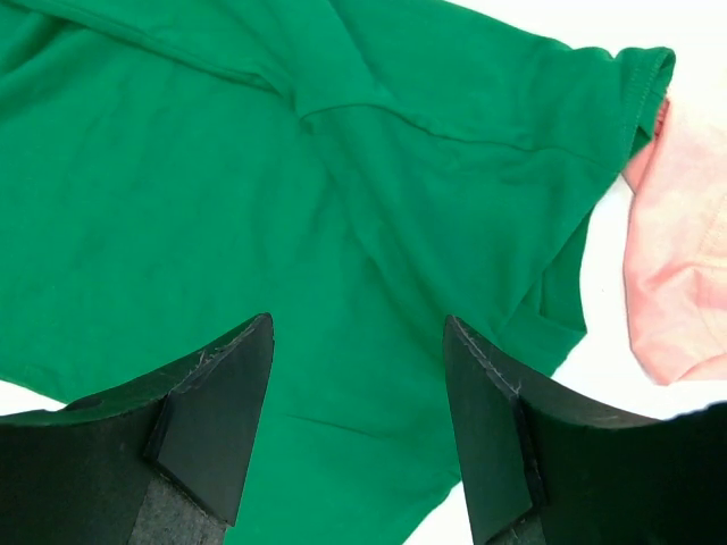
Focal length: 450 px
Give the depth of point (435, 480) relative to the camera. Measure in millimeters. 275 mm.
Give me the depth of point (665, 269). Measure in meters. 0.284 m.
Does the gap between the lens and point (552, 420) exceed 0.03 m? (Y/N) Y.
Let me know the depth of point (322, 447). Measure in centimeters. 26.8 cm.
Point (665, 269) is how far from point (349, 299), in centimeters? 20.3 cm.
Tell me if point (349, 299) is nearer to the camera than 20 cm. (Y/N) N.
